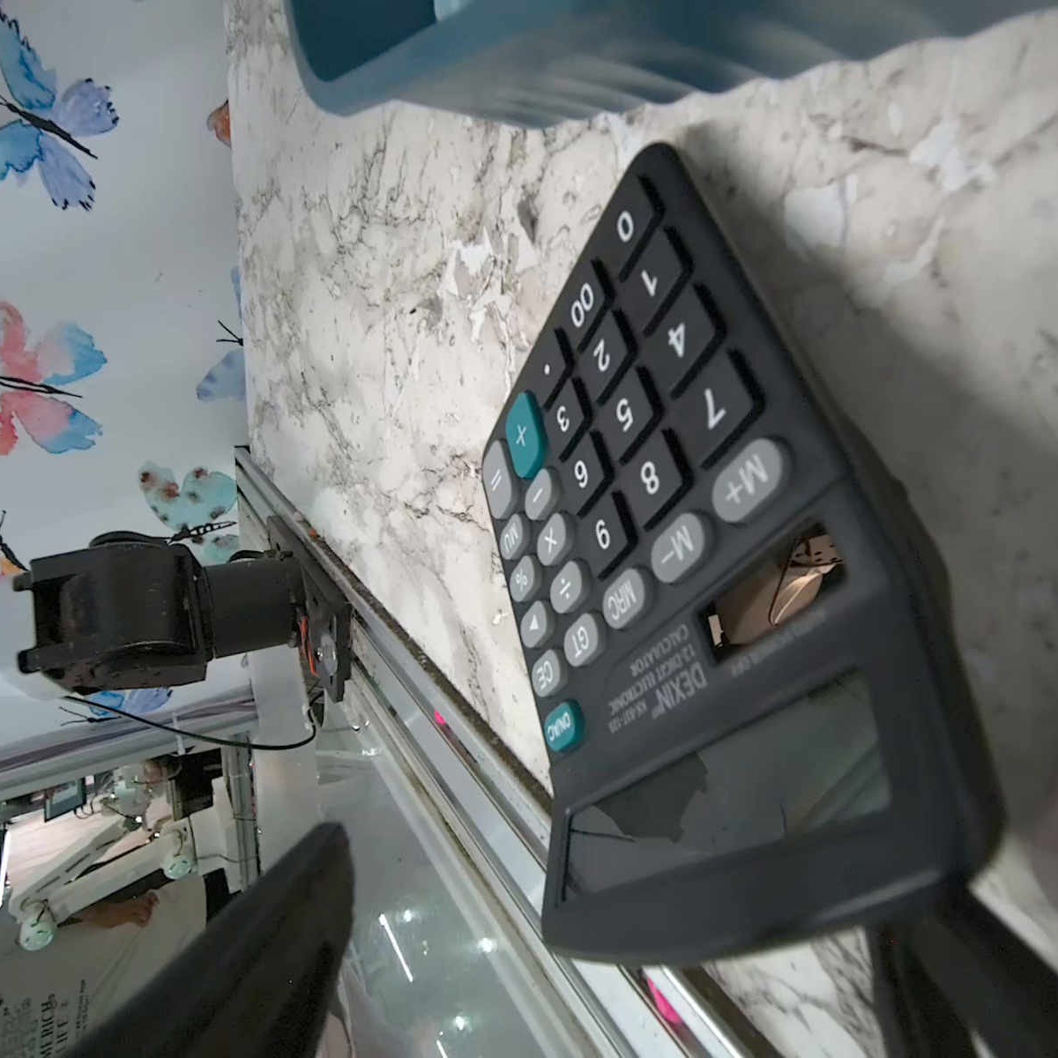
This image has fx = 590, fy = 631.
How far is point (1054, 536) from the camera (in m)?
0.093
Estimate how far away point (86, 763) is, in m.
0.610
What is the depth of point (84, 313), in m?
0.573
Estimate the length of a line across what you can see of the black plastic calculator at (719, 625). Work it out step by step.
True span ≈ 14.2 cm
Opposite edges: (623, 178), (787, 940)
Span in the image = √((787 - 623)² + (940 - 178)²) = 779 px
